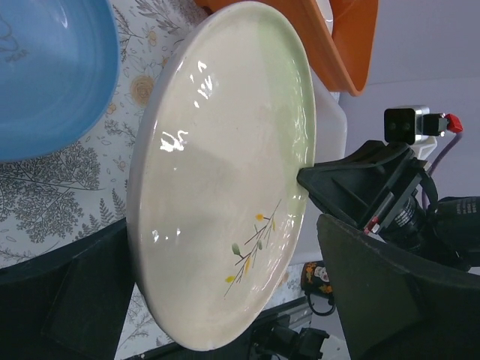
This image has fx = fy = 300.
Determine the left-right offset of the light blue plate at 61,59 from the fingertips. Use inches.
6.2 inches left
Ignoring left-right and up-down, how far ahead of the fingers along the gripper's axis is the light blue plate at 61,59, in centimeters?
Approx. 17.2 centimeters
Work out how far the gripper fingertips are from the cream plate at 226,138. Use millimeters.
Approx. 42 millimeters
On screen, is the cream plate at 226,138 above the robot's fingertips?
Yes
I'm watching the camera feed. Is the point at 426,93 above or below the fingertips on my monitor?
Above
